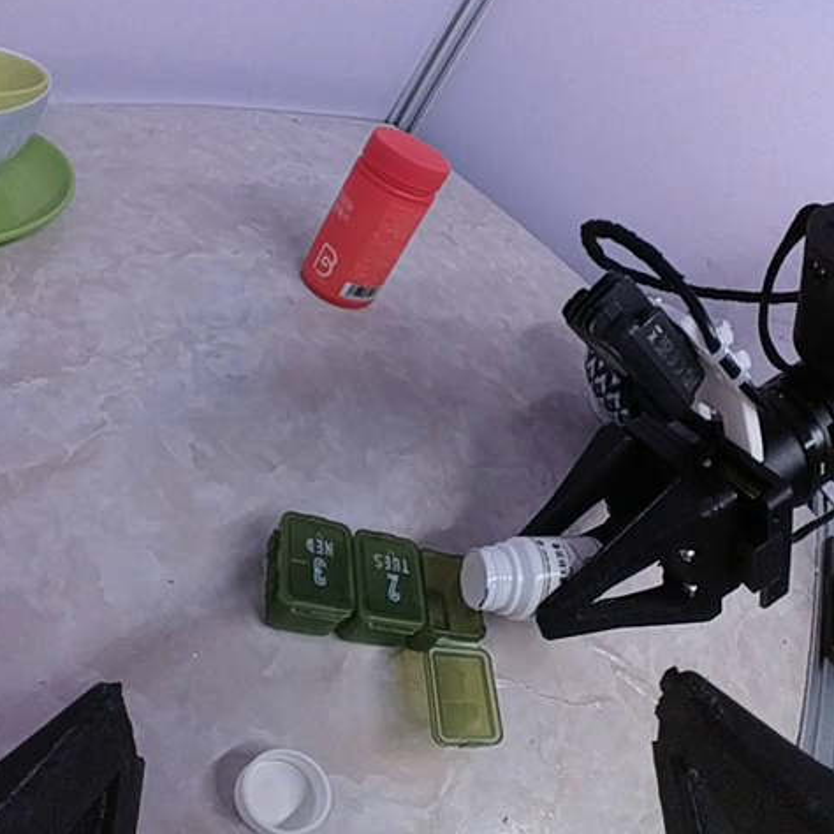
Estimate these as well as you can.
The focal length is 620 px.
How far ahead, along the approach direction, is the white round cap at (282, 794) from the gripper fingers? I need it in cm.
4 cm.
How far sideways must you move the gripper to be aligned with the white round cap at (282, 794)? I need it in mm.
Left 35 mm.
